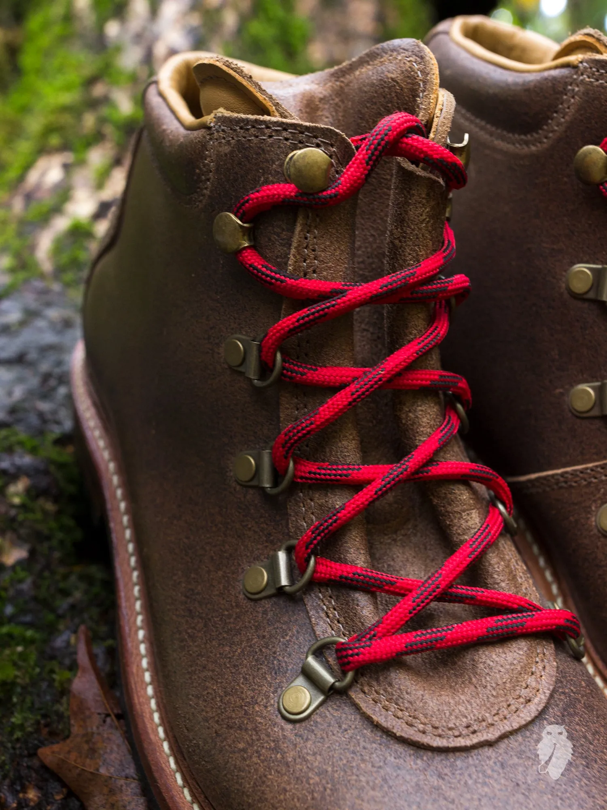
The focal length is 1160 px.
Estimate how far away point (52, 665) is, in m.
0.41
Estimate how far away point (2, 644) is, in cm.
41.5
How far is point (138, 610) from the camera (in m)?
0.40
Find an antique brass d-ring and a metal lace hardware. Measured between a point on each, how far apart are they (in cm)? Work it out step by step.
Antique brass d-ring: pixel (327, 643), depth ≈ 34.7 cm
Metal lace hardware: pixel (312, 684), depth ≈ 34.4 cm
Offset across the image ≈ 1.3 cm
Depth offset = 34.7 − 34.4 = 0.3 cm
Total distance = √(offset across the image² + depth offset²) = √(1.3² + 0.3²) = 1.3 cm
